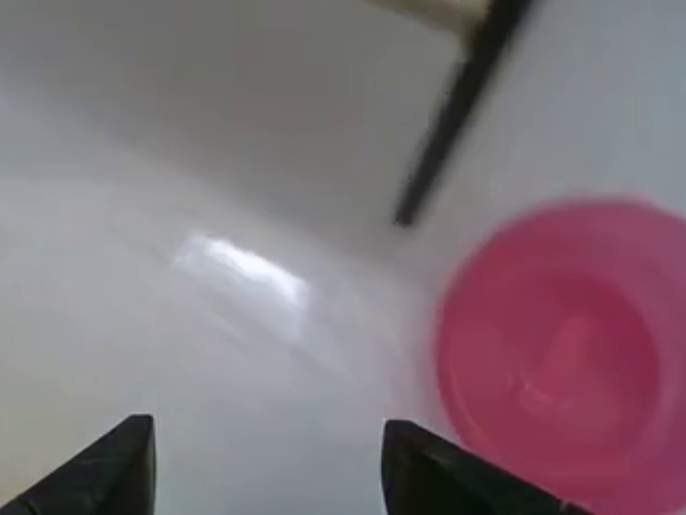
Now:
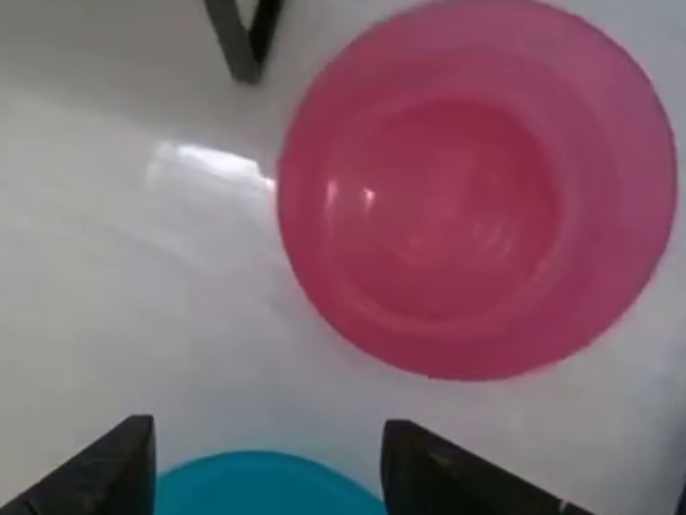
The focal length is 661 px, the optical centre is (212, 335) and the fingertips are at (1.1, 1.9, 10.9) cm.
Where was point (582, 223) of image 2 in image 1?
[683, 409]
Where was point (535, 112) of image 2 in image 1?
[653, 305]
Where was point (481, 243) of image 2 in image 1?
[589, 407]
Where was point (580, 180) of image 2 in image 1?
[685, 372]
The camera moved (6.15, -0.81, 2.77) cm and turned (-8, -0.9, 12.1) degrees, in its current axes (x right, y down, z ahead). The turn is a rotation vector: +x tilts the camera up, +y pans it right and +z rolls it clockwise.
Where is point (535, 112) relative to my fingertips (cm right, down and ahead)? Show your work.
Same point in image 1: (653, 305)
Lens distortion: small
With the camera's turn undone = (653, 305) rotated by (8, 0.9, -12.1) degrees = (653, 114)
Disparity in x = 653 - 535 = 118 px
Pixels from centre = 653 - 212 = 441 px
Depth = (focal length * move right - pixels from centre * move ahead) / disparity = (661 * 6.15 - 441 * 2.77) / 118 = (4065.15 - 1221.57) / 118 = 2843.58 / 118 = 24.1 cm
Right of the camera ~ 12.0 cm
Down from the camera ~ -8.3 cm
Offset = (right, down, depth) - fingertips = (12.0, -8.3, 24.1) - (1.1, 1.9, 10.9) = (10.9, -10.2, 13.2) cm
Would the fingertips close on that exact spot? no
